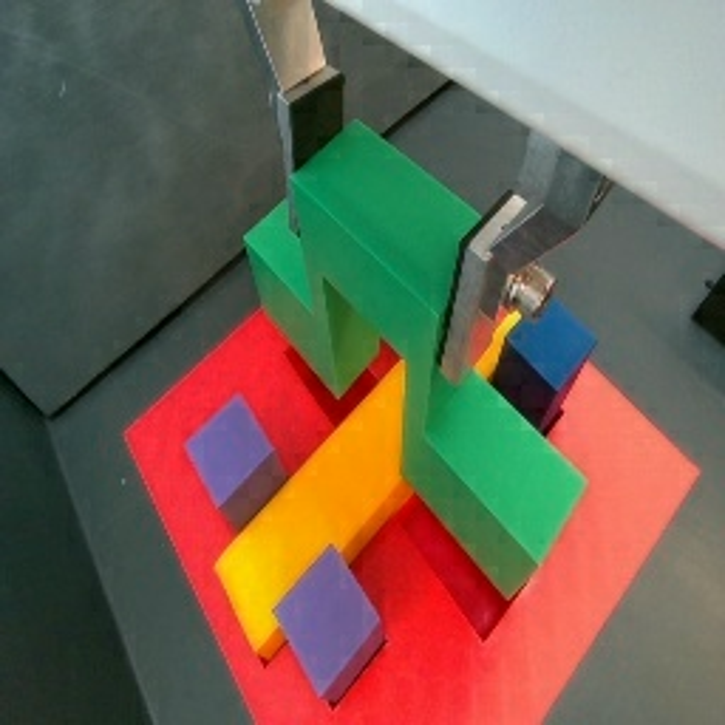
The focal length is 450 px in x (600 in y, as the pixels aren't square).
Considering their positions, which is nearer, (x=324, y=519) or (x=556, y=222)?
(x=556, y=222)

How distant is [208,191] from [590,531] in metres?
0.32

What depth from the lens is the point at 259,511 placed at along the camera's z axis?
217 millimetres

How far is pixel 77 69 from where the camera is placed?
313 mm

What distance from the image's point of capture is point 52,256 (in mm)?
320

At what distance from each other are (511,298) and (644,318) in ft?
0.93

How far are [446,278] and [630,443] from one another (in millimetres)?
174

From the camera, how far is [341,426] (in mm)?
226

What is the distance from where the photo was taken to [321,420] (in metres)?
0.26

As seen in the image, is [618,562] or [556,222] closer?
[556,222]

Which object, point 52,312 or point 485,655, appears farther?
point 52,312

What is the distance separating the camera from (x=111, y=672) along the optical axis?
0.25 m

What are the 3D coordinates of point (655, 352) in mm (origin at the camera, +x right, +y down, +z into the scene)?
(218, -7, 318)

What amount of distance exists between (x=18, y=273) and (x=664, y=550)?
45.0cm

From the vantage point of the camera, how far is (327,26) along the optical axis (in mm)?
383

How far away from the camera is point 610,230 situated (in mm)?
364

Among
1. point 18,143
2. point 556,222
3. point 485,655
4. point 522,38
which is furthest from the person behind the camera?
point 18,143

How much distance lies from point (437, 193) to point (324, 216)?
0.121 feet

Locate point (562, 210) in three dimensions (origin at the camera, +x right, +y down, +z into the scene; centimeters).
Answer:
(4.3, -2.4, 9.2)

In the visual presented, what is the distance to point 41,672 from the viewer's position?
0.718ft

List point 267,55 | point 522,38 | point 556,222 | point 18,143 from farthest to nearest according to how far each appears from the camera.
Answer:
point 18,143
point 267,55
point 556,222
point 522,38

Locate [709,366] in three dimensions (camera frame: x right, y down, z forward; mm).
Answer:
(251, 1, 311)

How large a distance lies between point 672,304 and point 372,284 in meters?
0.30
